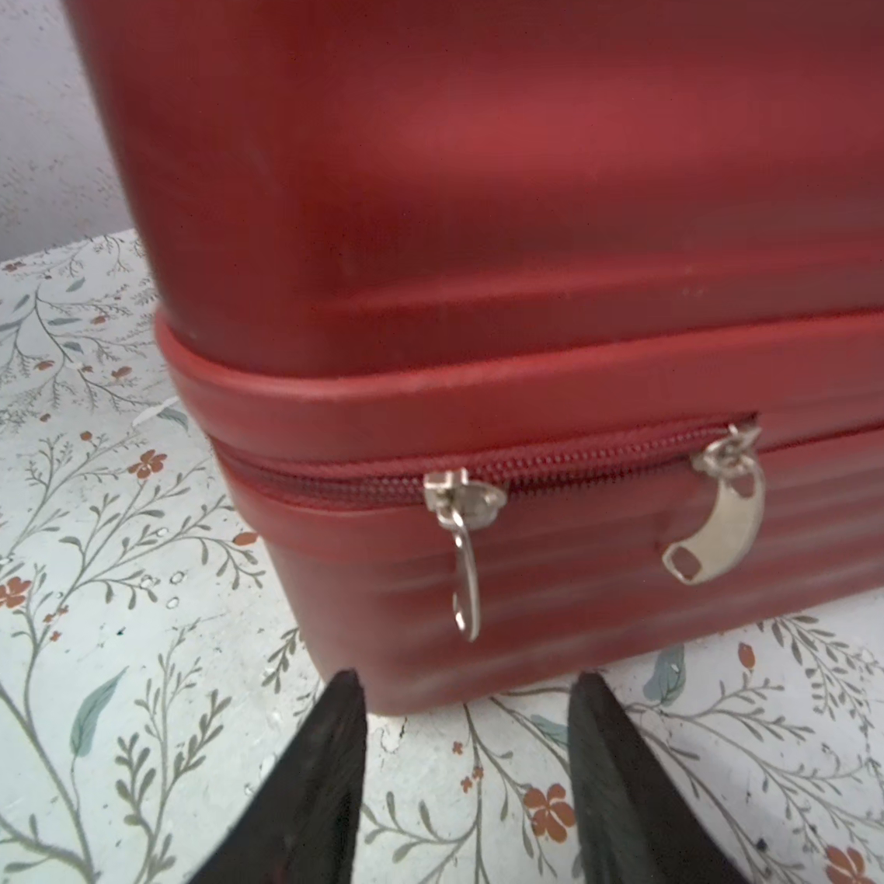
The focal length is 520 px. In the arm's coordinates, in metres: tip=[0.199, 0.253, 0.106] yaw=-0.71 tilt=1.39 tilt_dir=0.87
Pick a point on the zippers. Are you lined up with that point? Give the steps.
Zippers: pixel (544, 468)
Going straight down, the gripper lands at: (479, 881)
Error right in the picture ≈ 0.015 m
Error up in the picture ≈ 0.024 m
Picture right, in the arm's axes = (cos(yaw), sin(yaw)) = (cos(-0.71), sin(-0.71)) = (0.758, -0.652)
Picture up, in the arm's axes = (-sin(yaw), cos(yaw)) = (0.652, 0.758)
Move = error right × picture right + error up × picture up = 0.015 × (0.758, -0.652) + 0.024 × (0.652, 0.758) = (0.027, 0.008) m
Goal = tip + move = (0.199, 0.253) + (0.027, 0.008) = (0.226, 0.261) m
Distance to move = √(0.027² + 0.008²) = 0.028 m
Lined up (within 0.02 m)? 0.028 ≥ 0.02, so no
